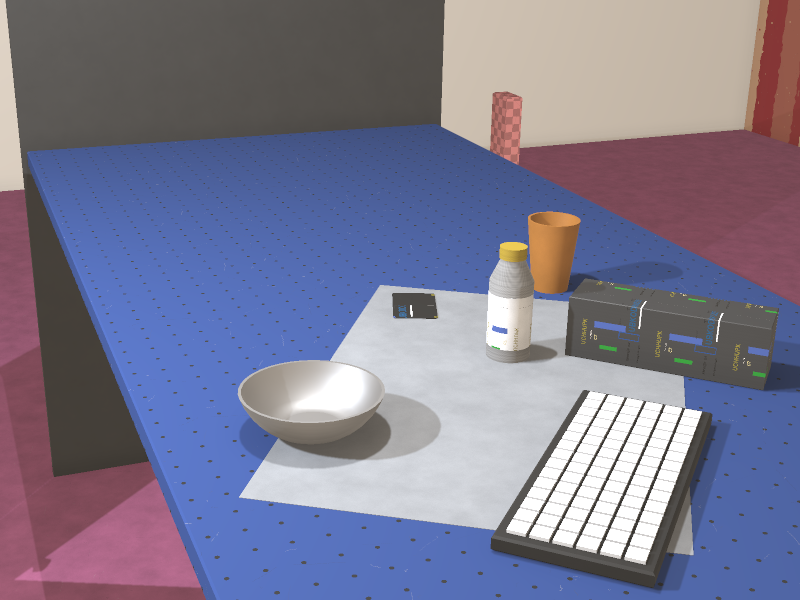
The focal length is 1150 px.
- Find the depth of the box seen at (672, 332).
- I'd say 1.23 m.
- what is distance between the box seen at (672, 332) and the bottle seen at (510, 306)
- Somewhere around 0.17 m.
- I need the actual distance from the surface at (521, 235) to the bowl seen at (311, 399), not the on-screen one.
- I get 0.65 m.
- i need the depth for the card seen at (414, 306)
- Approximately 1.42 m.
- Can you tell how far the bottle seen at (510, 306) is from the camera?
- 1.24 m from the camera.
- the depth at the bowl seen at (311, 399)?
- That's 1.14 m.
- At what distance from the camera does the surface at (521, 235) appear?
- 1.70 m.
